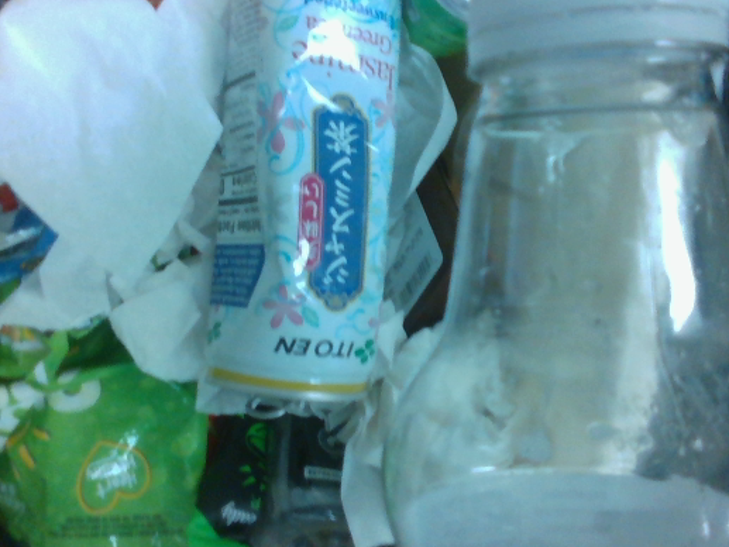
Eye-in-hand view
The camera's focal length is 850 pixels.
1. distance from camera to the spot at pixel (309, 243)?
approx. 287 millimetres
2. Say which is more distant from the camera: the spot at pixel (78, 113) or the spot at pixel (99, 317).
the spot at pixel (99, 317)
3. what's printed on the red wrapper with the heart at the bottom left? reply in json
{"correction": "the wrapper with the heart at the bottom left is green, not red", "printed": "a heart outline with small lettering inside"}
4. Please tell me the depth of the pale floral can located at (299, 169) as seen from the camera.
approx. 286 millimetres
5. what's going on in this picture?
it's a close-up of a pile of trash, with an ito en jasmine green tea can, a clear container with a white lid, crumpled white paper and some shiny wrappers.
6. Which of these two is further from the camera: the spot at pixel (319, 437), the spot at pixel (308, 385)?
the spot at pixel (319, 437)
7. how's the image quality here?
soft and a bit grainy, with bright glare
